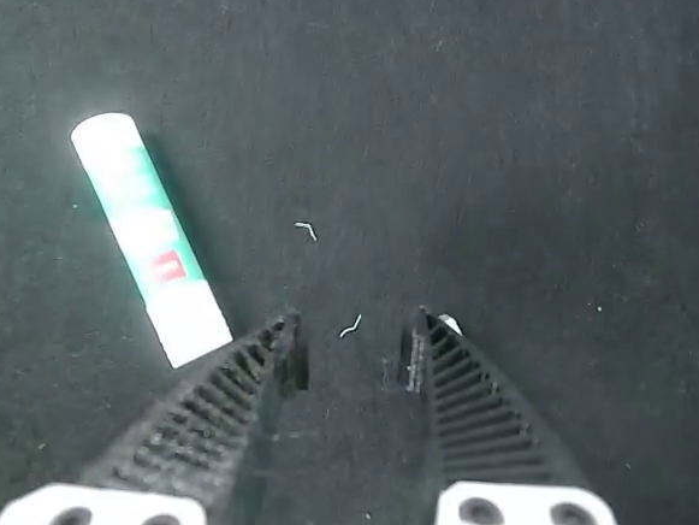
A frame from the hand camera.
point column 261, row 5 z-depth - 0.19 m
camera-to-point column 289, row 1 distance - 0.19 m
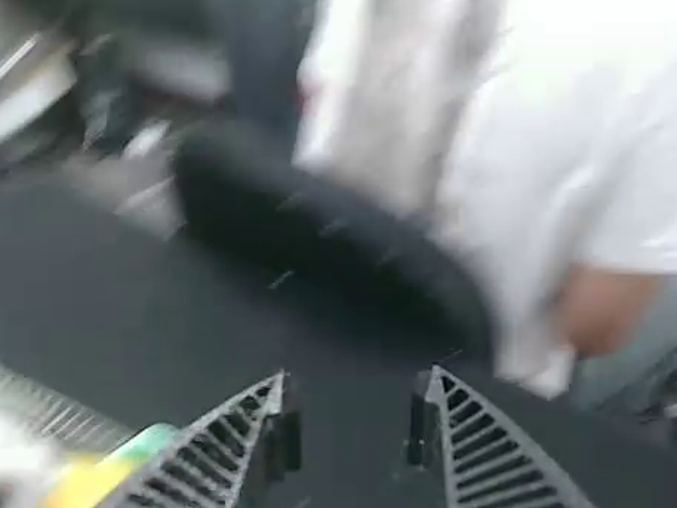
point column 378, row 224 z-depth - 0.54 m
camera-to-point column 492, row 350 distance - 0.54 m
